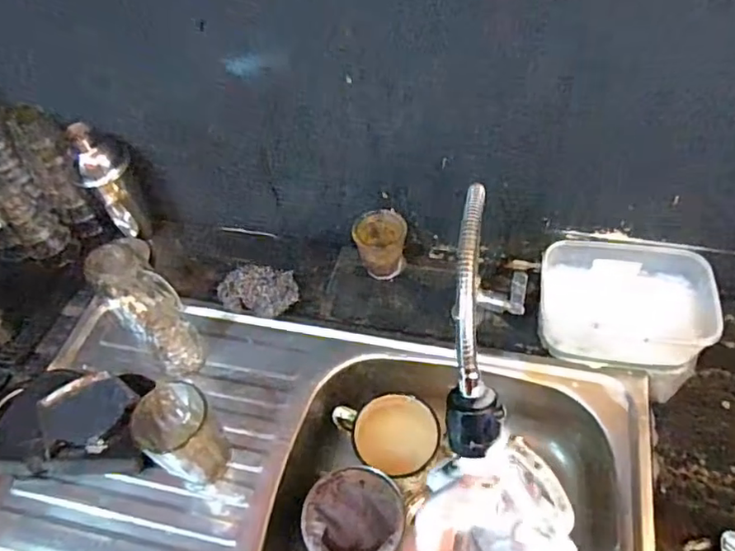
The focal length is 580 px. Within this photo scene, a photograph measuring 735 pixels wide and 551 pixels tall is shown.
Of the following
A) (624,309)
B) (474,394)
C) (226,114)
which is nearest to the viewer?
(474,394)

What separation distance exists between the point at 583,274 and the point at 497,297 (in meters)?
0.13

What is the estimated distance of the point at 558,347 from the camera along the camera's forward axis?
0.70m

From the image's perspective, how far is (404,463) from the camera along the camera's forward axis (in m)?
0.70

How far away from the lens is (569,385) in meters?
0.70

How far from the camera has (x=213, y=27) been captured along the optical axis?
74.6 cm

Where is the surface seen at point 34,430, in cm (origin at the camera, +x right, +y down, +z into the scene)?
(-38.5, 17.9, 69.4)

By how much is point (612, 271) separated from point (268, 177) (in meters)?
0.49

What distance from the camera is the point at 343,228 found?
84.8cm

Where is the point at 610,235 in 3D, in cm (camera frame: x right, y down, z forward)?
(31.3, -5.1, 73.7)

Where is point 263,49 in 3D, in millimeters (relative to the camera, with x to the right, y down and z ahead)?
(-132, -288, 750)

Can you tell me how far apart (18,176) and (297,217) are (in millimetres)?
399

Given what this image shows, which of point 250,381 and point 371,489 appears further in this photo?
point 250,381

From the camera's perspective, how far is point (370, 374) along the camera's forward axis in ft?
2.64

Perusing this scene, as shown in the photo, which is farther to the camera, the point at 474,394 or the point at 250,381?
the point at 250,381

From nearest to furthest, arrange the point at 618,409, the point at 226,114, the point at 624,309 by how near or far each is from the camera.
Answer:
1. the point at 618,409
2. the point at 624,309
3. the point at 226,114

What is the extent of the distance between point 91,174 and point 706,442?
2.768 feet

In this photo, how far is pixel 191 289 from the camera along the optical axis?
0.89m

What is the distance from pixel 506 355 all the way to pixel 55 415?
1.801 ft

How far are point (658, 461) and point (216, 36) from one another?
0.73 m

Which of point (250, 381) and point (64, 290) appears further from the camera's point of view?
point (64, 290)

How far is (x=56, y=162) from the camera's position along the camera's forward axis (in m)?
0.86

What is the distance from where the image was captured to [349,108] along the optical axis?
2.458 feet
